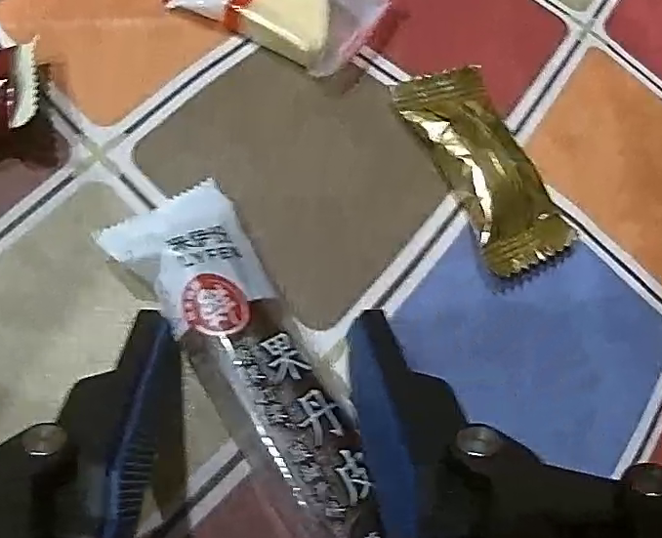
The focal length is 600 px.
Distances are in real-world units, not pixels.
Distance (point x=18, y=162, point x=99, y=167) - 0.9 inches
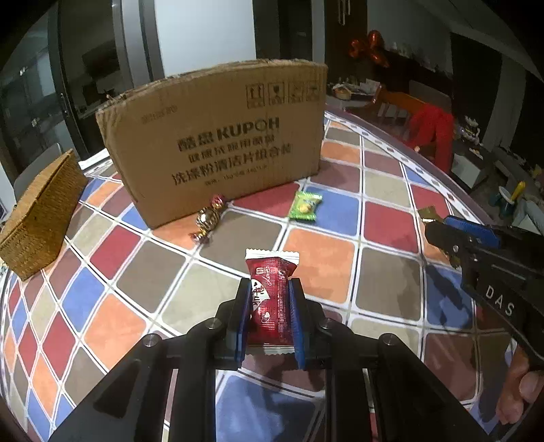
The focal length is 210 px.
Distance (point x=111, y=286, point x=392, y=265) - 11.6 inches
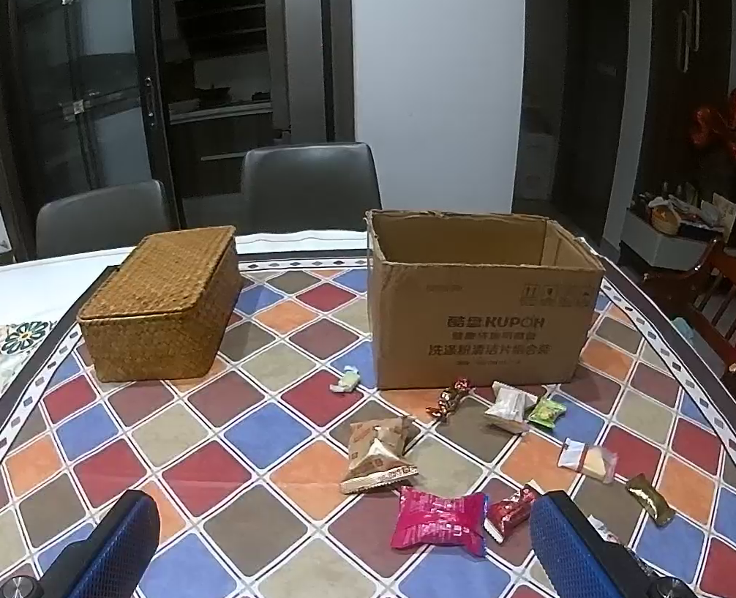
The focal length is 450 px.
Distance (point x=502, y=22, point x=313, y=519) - 63.2 inches
